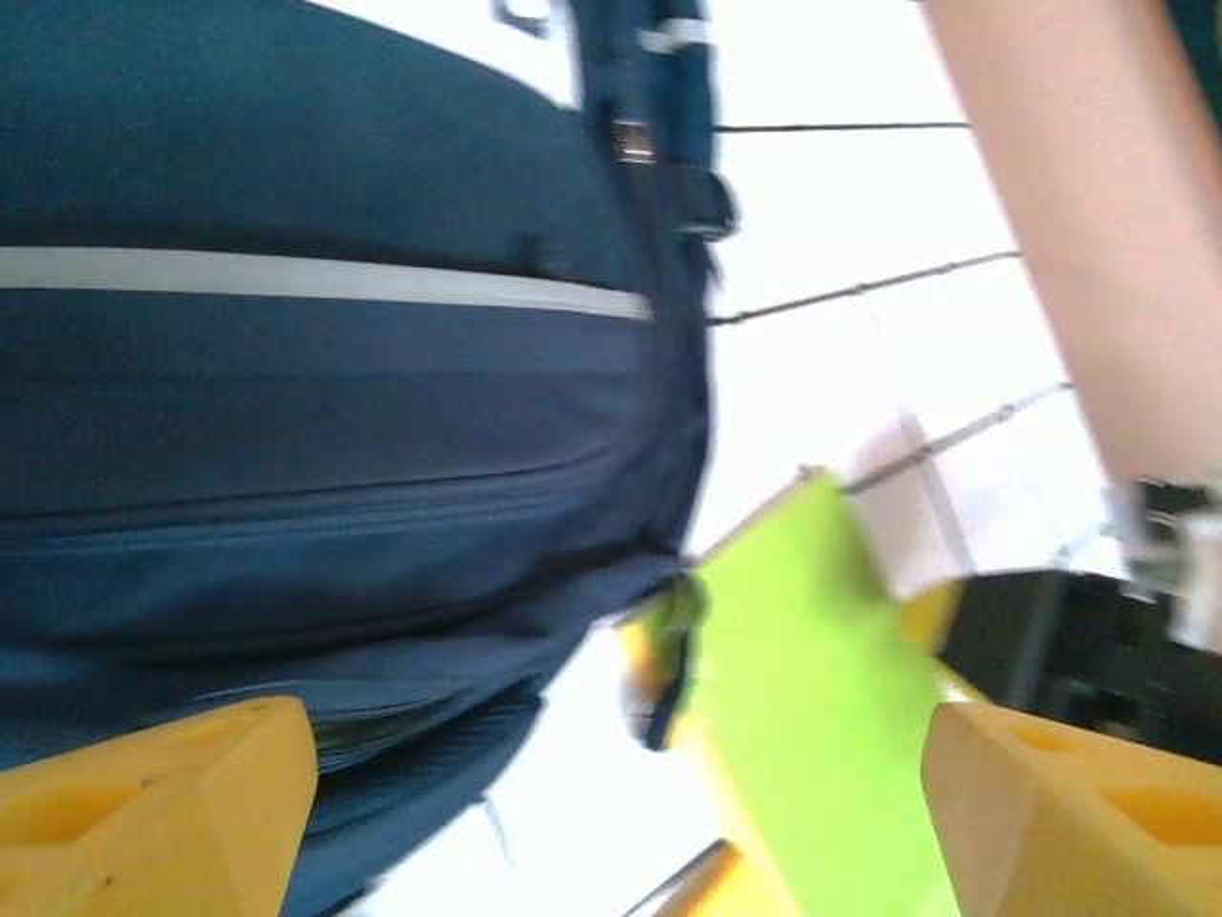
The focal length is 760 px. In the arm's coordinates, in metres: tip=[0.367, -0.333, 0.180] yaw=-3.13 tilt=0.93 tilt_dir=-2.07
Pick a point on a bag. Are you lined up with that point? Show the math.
Bag: at (354, 396)
Spot straight below the gripper: (361, 720)
Offset right in the image ≈ -0.013 m
Offset up in the image ≈ 0.080 m
Image right, in the arm's axes = (cos(yaw), sin(yaw)) = (cos(-3.13), sin(-3.13)) = (-1.000, -0.012)
Image up, in the arm's axes = (-sin(yaw), cos(yaw)) = (0.012, -1.000)
Move = offset right × image right + offset up × image up = -0.013 × (-1.000, -0.012) + 0.080 × (0.012, -1.000) = (0.014, -0.080) m
New position = tip + move = (0.367, -0.333) + (0.014, -0.080) = (0.381, -0.413) m
Length of the move = √(0.014² + (-0.080)²) = 0.081 m
Lined up (within 0.02 m)? 0.081 ≥ 0.02, so no
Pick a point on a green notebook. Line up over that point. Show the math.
Green notebook: at (812, 698)
Spot straight below the gripper: (361, 720)
Offset right in the image ≈ 0.215 m
Offset up in the image ≈ 0.008 m
Image right, in the arm's axes = (cos(yaw), sin(yaw)) = (cos(-3.13), sin(-3.13)) = (-1.000, -0.012)
Image up, in the arm's axes = (-sin(yaw), cos(yaw)) = (0.012, -1.000)
Move = offset right × image right + offset up × image up = 0.215 × (-1.000, -0.012) + 0.008 × (0.012, -1.000) = (-0.215, -0.011) m
New position = tip + move = (0.367, -0.333) + (-0.215, -0.011) = (0.152, -0.344) m
Length of the move = √((-0.215)² + (-0.011)²) = 0.215 m
Already lined up (within 0.02 m)? 0.215 ≥ 0.02, so no
